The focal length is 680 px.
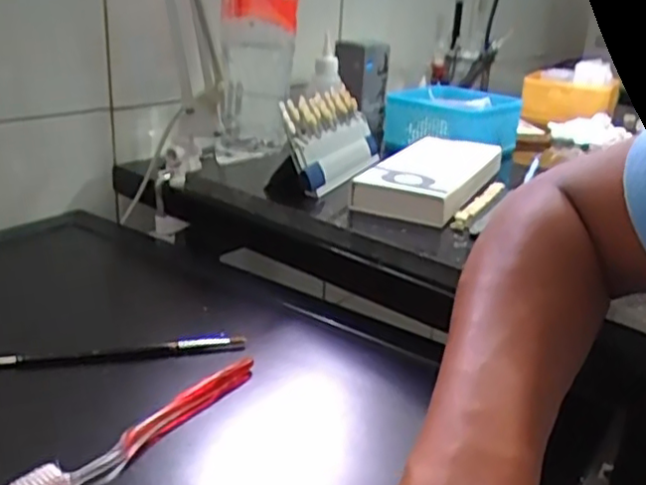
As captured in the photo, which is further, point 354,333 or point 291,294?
point 291,294

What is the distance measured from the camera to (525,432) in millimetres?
311

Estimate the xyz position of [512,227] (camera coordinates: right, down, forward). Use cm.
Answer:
(11.4, -0.9, 40.9)

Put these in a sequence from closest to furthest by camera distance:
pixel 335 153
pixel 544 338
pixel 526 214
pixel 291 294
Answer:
1. pixel 544 338
2. pixel 526 214
3. pixel 291 294
4. pixel 335 153

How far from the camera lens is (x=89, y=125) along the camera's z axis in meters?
0.723

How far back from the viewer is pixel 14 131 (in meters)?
0.656

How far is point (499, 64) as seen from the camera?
1101 mm

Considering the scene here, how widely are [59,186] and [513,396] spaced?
61.6cm

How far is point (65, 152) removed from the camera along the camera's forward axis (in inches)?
28.62

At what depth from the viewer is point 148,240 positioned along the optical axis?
2.305ft

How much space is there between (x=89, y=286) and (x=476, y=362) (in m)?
0.459

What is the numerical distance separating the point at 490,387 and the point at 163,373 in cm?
26.7

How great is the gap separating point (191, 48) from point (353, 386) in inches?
14.61

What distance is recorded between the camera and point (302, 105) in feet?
2.094

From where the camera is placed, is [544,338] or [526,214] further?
[526,214]

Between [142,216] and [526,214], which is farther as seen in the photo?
[142,216]

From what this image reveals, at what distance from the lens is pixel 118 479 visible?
15.09 inches

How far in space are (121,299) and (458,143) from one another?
0.401m

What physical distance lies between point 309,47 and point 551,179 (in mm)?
465

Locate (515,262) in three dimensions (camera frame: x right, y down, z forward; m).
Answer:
(0.109, 0.012, 0.383)

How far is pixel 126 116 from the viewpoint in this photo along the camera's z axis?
0.782m

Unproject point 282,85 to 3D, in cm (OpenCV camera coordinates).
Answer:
(-4.6, -18.1, 78.2)

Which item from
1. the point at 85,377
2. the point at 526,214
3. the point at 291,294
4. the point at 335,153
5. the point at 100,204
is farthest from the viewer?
the point at 100,204
